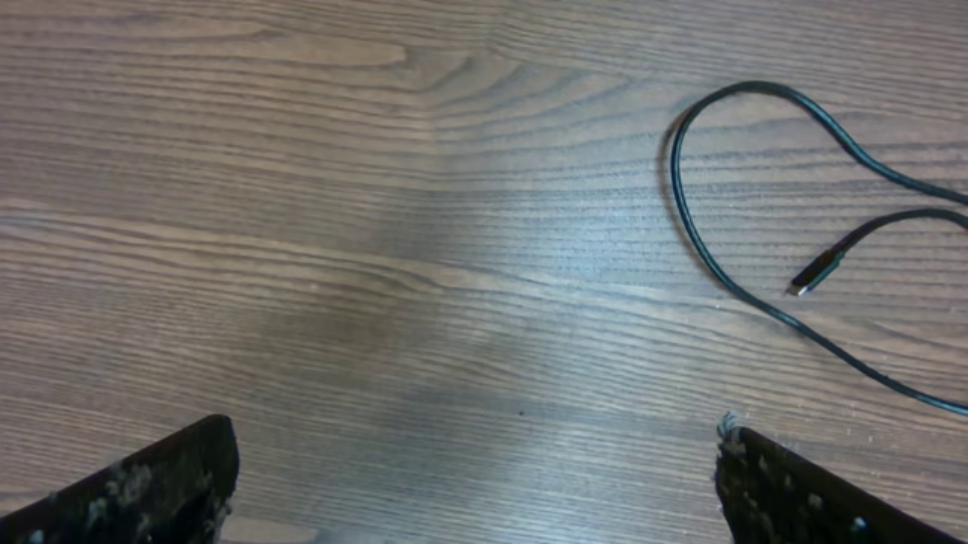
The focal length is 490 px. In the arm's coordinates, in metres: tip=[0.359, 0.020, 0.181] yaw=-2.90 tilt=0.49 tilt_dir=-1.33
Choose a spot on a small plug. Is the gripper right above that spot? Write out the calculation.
Small plug: at (825, 263)
Going straight down, the gripper lands at: (484, 344)
Offset right in the image ≈ 0.195 m
Offset up in the image ≈ 0.047 m
Image right, in the arm's axes = (cos(yaw), sin(yaw)) = (cos(-2.90), sin(-2.90)) = (-0.971, -0.239)
Image up, in the arm's axes = (-sin(yaw), cos(yaw)) = (0.239, -0.971)
Move = offset right × image right + offset up × image up = 0.195 × (-0.971, -0.239) + 0.047 × (0.239, -0.971) = (-0.178, -0.092) m
Goal = tip + move = (0.359, 0.020) + (-0.178, -0.092) = (0.181, -0.072) m
Distance to move = √((-0.178)² + (-0.092)²) = 0.200 m
Lined up (within 0.02 m)? 0.200 ≥ 0.02, so no
